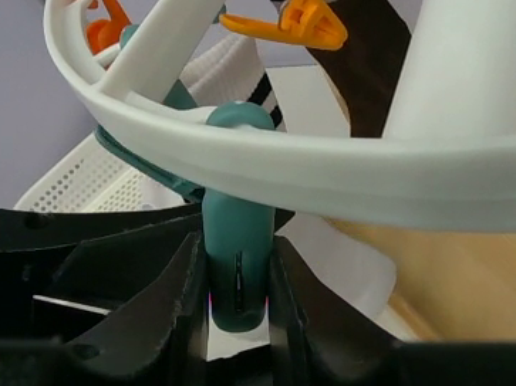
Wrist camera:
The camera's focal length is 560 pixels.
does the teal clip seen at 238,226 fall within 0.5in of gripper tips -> Nope.
